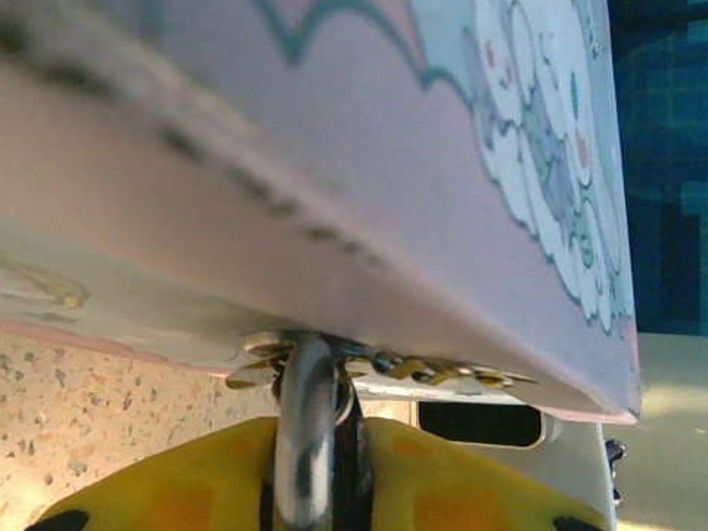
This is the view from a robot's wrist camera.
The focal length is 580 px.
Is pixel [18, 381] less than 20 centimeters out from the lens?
Yes
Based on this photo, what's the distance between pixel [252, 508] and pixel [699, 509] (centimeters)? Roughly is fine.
39 centimeters
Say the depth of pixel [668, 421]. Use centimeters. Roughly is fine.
37 centimeters
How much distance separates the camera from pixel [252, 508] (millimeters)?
66 millimeters
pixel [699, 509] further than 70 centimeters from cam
No
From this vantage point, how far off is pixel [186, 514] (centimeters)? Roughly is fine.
7 centimeters
